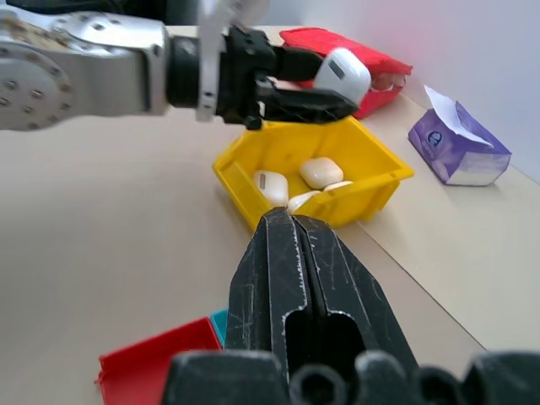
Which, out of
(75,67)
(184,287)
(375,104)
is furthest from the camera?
(375,104)

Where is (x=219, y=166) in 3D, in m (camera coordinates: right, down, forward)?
(-0.046, -0.035, 0.331)

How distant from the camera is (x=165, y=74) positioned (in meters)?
0.221

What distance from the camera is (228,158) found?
12.94 inches

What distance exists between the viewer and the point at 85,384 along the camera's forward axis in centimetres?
20.1

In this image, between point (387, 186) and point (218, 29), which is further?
point (387, 186)

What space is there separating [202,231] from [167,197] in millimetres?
52

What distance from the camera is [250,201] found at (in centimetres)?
30.4

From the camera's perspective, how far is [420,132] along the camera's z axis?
52.4 centimetres

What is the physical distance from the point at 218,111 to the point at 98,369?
18.9 centimetres

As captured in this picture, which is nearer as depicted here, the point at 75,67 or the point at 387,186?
the point at 75,67

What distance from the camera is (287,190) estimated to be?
1.171ft

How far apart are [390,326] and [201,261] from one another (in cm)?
24.0

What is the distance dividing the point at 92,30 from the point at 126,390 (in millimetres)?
218

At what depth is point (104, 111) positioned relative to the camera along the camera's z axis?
223 mm

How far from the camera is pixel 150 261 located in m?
0.273

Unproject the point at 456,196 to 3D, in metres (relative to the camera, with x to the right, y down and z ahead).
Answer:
(0.271, -0.009, 0.470)

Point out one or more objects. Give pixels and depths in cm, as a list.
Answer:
- held case (342, 74): 24.2 cm
